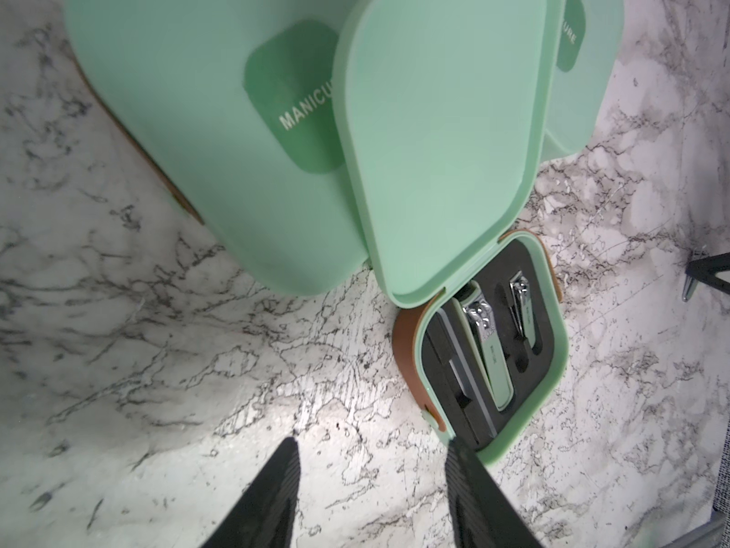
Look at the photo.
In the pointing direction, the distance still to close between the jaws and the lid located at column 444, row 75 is 5 centimetres.
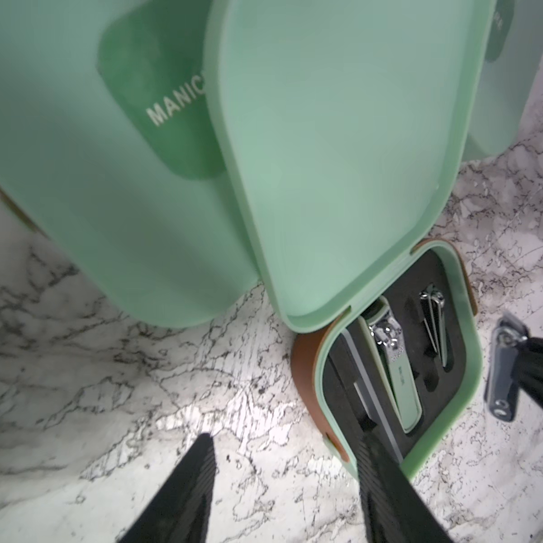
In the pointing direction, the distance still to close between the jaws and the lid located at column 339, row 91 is 3 centimetres.
